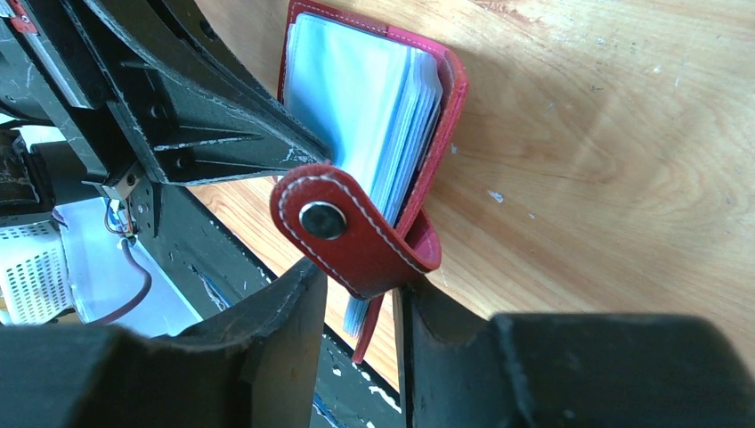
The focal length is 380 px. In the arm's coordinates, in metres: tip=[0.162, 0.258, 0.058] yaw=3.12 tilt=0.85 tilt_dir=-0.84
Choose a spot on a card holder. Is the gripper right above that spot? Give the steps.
Card holder: pixel (378, 256)
Going straight down, the gripper lands at: (420, 227)
Gap right in the image ≈ 0.036 m (measured parallel to the ground, though from here the point appears left of the landing spot)
Gap up in the image ≈ 0.022 m (measured parallel to the ground, though from here the point appears below the landing spot)
Image right, in the arm's axes = (cos(yaw), sin(yaw)) = (cos(3.12), sin(3.12)) = (-1.000, 0.022)
Image up, in the arm's axes = (-sin(yaw), cos(yaw)) = (-0.022, -1.000)
Move = gap right × image right + gap up × image up = 0.036 × (-1.000, 0.022) + 0.022 × (-0.022, -1.000) = (-0.036, -0.021) m
Goal = tip + move = (0.162, 0.258) + (-0.036, -0.021) = (0.126, 0.237) m
Length of the move = √((-0.036)² + (-0.021)²) = 0.042 m
Lined up (within 0.02 m)? 0.042 ≥ 0.02, so no
